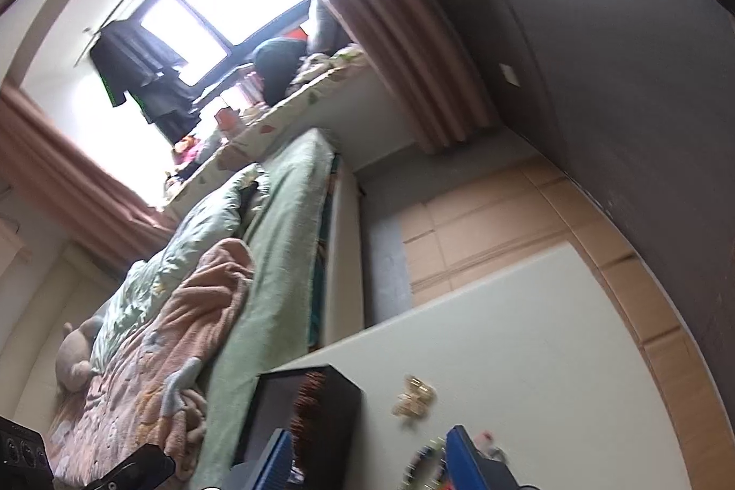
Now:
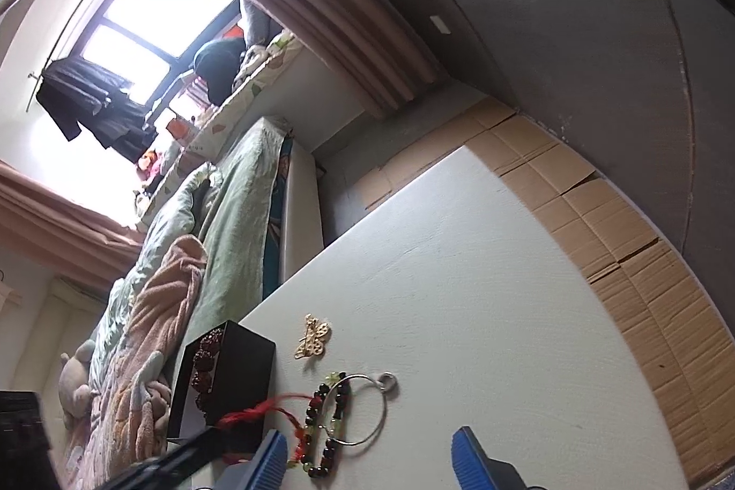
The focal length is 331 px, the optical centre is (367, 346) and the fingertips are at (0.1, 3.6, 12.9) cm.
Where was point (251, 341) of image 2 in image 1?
[344, 387]
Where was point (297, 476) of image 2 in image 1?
out of view
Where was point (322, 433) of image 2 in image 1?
out of view
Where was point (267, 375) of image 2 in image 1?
[352, 422]
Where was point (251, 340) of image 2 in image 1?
[344, 386]
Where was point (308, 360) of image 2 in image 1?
[407, 418]
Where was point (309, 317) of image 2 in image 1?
[412, 376]
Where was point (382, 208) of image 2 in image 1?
[485, 285]
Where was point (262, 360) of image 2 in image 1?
[350, 406]
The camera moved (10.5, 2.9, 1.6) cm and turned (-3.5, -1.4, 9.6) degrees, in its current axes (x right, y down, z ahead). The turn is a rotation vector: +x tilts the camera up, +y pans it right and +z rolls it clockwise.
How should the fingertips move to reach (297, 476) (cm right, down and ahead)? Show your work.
Match in image 1: out of view, so can't triangulate
Depth by eye ≈ 24.3 cm
Right of the camera ≈ -5.6 cm
Down from the camera ≈ 10.4 cm
From the fingertips = (right, down, depth) - fingertips = (-5.6, 10.4, 24.3) - (0.1, 3.6, 12.9) = (-5.7, 6.8, 11.4) cm
If I closed now, would that point be between the fingertips? no
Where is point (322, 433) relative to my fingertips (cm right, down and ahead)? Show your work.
Match in image 1: out of view, so can't triangulate
Depth by eye ≈ 24.4 cm
Right of the camera ≈ -3.4 cm
Down from the camera ≈ 6.7 cm
From the fingertips = (right, down, depth) - fingertips = (-3.4, 6.7, 24.4) - (0.1, 3.6, 12.9) = (-3.5, 3.1, 11.5) cm
If I closed now, would that point be between the fingertips? no
